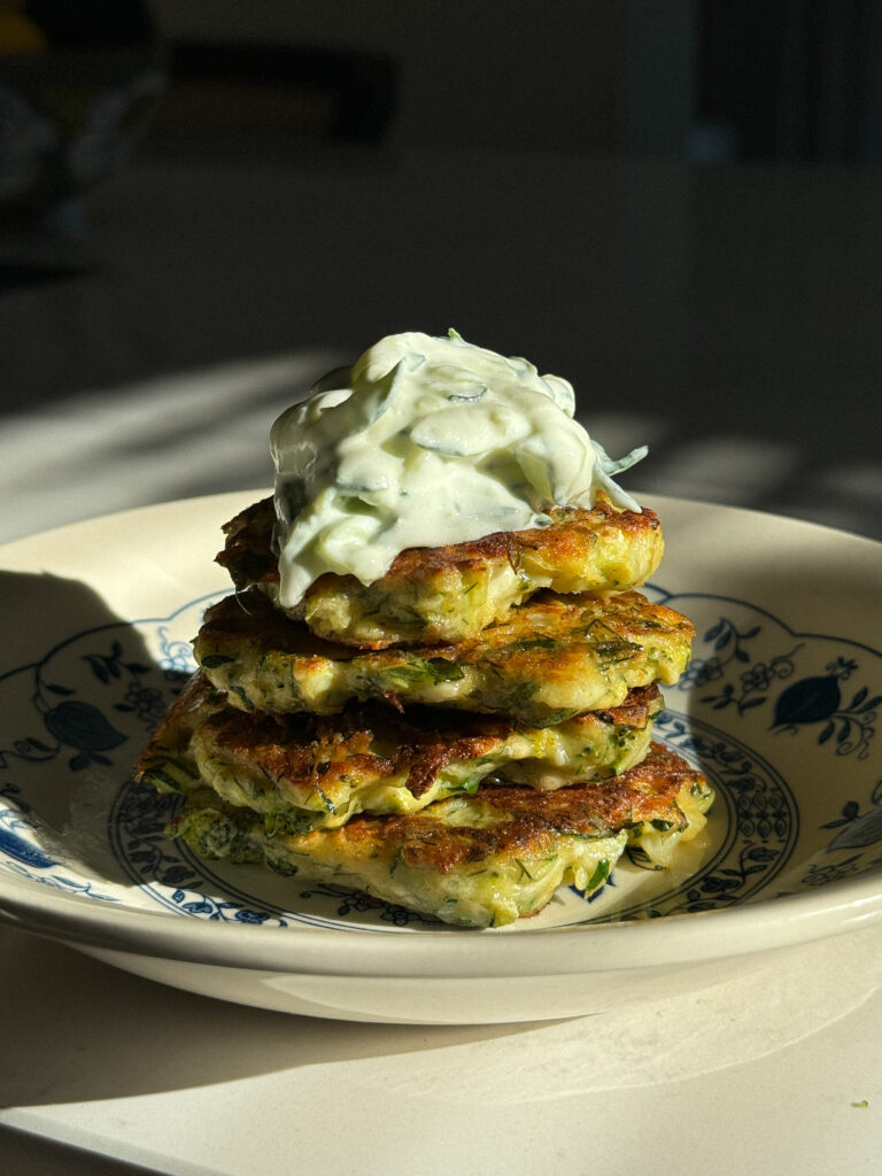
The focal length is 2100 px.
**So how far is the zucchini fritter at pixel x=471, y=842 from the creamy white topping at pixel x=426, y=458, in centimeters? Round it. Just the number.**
6

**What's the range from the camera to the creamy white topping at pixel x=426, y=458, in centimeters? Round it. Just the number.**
35

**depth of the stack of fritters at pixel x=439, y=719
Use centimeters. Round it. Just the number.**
37

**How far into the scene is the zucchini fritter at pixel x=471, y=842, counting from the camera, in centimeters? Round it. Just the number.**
35

